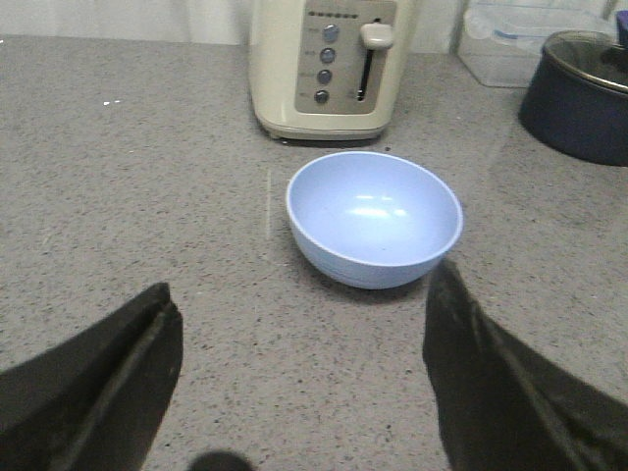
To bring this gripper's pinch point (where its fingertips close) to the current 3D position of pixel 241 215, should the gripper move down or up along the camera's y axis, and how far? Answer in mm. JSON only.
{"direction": "up", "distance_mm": 33}

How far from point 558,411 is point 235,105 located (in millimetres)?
533

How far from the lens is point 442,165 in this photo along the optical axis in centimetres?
51.0

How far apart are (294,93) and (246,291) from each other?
0.675 ft

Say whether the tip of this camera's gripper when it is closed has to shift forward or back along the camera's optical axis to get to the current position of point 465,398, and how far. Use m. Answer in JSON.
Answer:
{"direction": "back", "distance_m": 0.019}

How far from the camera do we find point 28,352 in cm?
30.5

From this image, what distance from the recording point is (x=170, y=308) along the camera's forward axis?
103mm

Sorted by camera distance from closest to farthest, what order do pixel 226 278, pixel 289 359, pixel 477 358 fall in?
1. pixel 477 358
2. pixel 289 359
3. pixel 226 278

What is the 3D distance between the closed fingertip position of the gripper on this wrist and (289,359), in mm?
212

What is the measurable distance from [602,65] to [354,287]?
0.381 m

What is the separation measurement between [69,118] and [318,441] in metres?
0.415

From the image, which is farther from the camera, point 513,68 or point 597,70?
point 513,68

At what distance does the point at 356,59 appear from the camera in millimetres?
445

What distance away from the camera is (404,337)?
1.118 feet

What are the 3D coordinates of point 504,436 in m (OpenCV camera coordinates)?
(0.032, 0.037, 0.081)

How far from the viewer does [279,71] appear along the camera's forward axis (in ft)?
1.489

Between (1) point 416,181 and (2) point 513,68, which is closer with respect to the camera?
(1) point 416,181

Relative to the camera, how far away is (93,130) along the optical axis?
49.7cm

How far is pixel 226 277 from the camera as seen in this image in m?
0.366

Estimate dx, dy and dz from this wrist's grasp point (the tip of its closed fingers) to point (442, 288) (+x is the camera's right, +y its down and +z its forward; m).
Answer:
(0.031, -0.016, -0.002)

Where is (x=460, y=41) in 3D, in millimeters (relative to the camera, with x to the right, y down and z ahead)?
(214, -255, 714)

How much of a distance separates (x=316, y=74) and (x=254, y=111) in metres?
0.095

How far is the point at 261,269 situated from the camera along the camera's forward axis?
0.376m

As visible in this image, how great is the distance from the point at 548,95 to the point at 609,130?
73 mm

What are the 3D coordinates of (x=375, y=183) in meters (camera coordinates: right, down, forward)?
(0.053, -0.028, 0.417)

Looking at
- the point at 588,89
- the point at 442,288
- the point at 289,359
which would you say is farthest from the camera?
the point at 588,89

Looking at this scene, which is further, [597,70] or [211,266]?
[597,70]
